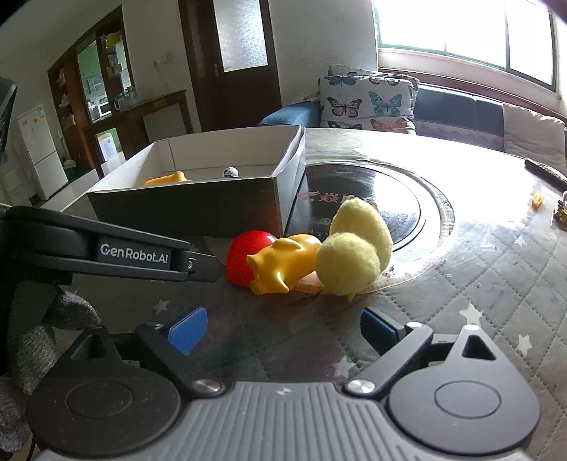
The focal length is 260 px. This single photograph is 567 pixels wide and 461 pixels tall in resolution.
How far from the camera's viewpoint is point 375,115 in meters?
1.393

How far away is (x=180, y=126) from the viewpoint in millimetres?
2371

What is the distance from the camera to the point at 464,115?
52.73 inches

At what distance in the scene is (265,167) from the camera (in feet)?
1.366

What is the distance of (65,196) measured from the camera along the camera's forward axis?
2698mm

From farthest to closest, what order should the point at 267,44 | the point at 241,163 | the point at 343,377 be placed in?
the point at 267,44, the point at 241,163, the point at 343,377

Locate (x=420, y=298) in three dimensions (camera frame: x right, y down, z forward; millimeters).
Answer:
(114, 44, 195)

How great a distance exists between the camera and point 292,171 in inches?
11.47

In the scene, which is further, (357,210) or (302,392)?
(357,210)

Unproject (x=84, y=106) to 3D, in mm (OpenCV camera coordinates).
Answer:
(-3189, -2236, 2888)

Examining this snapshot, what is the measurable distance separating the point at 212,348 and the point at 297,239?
0.110 metres

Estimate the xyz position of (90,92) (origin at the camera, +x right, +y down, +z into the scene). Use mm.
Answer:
(-3186, -2543, 2937)

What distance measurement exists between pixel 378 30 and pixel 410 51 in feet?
1.258

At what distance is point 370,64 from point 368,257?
1.975m

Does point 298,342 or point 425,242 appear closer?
point 298,342

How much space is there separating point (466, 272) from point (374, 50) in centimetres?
196.9

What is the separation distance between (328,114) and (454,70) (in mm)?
1497

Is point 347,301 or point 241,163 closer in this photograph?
point 347,301

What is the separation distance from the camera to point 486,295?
0.596 feet

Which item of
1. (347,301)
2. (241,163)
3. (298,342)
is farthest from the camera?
(241,163)

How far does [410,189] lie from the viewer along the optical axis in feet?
1.113

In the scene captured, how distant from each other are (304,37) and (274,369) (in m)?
2.146

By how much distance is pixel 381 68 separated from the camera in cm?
178.9
